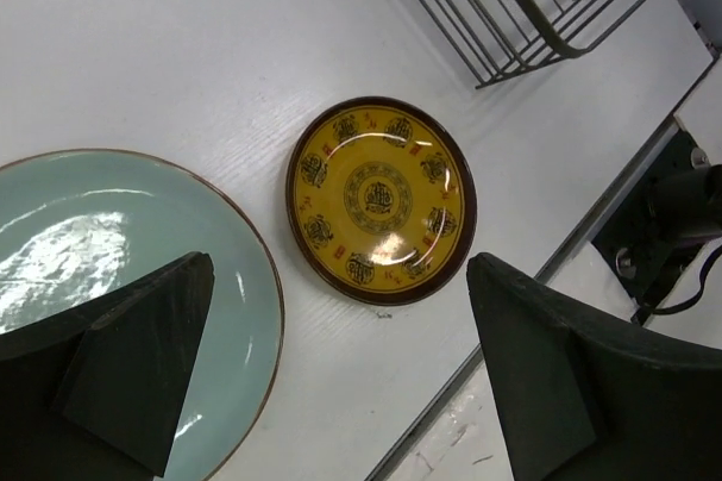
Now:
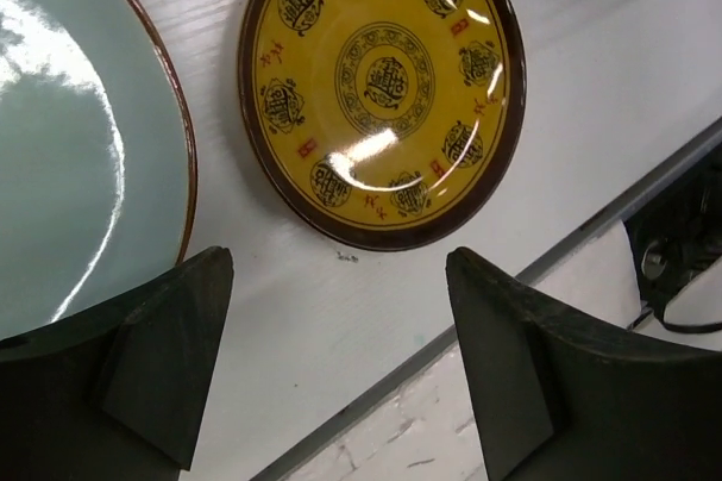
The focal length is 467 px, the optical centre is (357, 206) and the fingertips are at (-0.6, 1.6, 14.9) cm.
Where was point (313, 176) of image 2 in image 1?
[348, 268]
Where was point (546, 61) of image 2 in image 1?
[481, 151]
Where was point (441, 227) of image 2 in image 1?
[441, 280]
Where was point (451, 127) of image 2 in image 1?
[429, 213]
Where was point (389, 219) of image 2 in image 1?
[404, 283]
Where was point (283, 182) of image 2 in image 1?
[330, 276]
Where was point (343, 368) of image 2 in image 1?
[402, 395]
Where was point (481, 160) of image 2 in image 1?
[456, 228]
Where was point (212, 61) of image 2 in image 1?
[272, 215]
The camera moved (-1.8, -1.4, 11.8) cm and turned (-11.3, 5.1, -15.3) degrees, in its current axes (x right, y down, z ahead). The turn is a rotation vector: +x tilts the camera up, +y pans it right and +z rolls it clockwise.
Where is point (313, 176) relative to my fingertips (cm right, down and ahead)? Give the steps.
Match in image 1: (348, 268)
Lens distortion: small
Corrected for the turn = (348, 268) rotated by (11.3, -5.1, 15.3) degrees = (303, 166)
Disparity in x = 303 - 313 = -10 px
Pixels from centre = 303 - 357 = -54 px
Depth = (focal length * move right - pixels from centre * move ahead) / disparity = (467 * (-1.8) - (-54) * 11.8) / (-10) = (-840.6 - (-637.2)) / (-10) = -203.4 / (-10) = 20.3 cm
Right of the camera = (x - centre x) * depth / focal length = (313 - 357) * 20.3 / 467 = -1.9 cm
Down from the camera = (y - centre y) * depth / focal length = (176 - 206) * 20.3 / 467 = -1.3 cm
From the fingertips = (right, down, depth) - fingertips = (-1.9, -1.3, 20.3) - (-0.6, 1.6, 14.9) = (-1.3, -2.9, 5.4) cm
Between the fingers? no
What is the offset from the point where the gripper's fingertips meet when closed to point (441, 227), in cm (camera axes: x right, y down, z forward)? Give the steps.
Match in image 1: (441, 280)
Lens distortion: small
Corrected for the turn = (441, 280) rotated by (11.3, -5.1, 15.3) degrees = (388, 202)
Disparity in x = 388 - 441 = -53 px
Pixels from centre = 388 - 357 = 31 px
Depth = (focal length * move right - pixels from centre * move ahead) / disparity = (467 * (-1.8) - 31 * 11.8) / (-53) = (-840.6 - 365.8) / (-53) = -1206.4 / (-53) = 22.8 cm
Right of the camera = (x - centre x) * depth / focal length = (441 - 357) * 22.8 / 467 = 4.1 cm
Down from the camera = (y - centre y) * depth / focal length = (227 - 206) * 22.8 / 467 = 1.0 cm
From the fingertips = (right, down, depth) - fingertips = (4.1, 1.0, 22.8) - (-0.6, 1.6, 14.9) = (4.7, -0.6, 7.9) cm
Between the fingers? no
